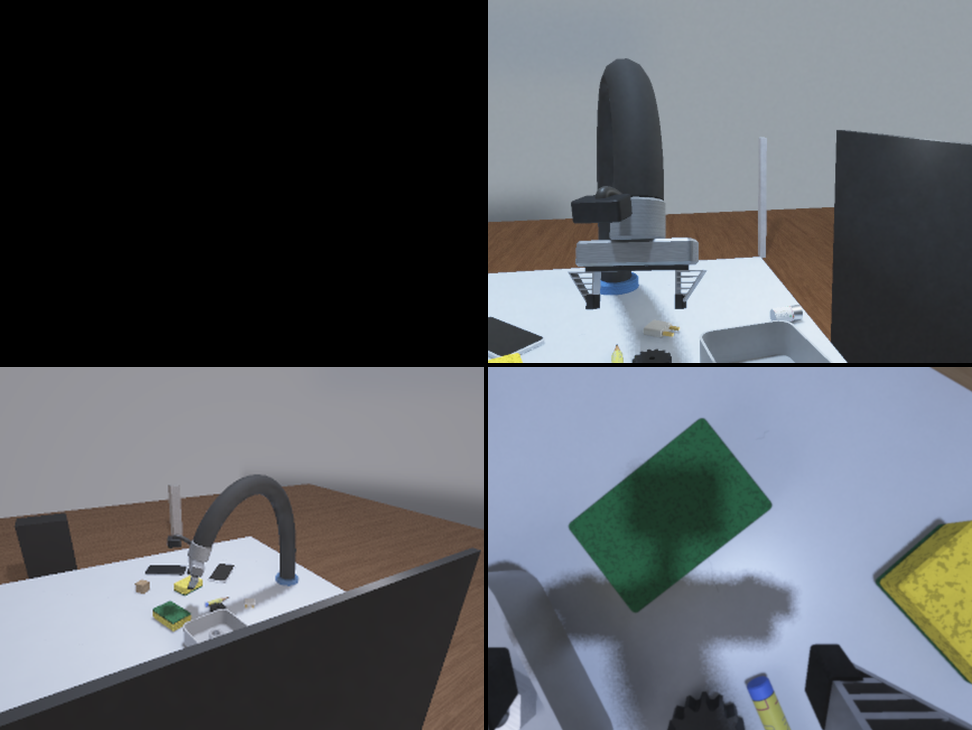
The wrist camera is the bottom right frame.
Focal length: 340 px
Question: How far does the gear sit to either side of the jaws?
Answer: Right by 1.9 cm

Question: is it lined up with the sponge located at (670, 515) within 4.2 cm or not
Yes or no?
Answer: Yes

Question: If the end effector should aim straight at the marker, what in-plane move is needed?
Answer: Right by 6.5 cm and down by 10.5 cm

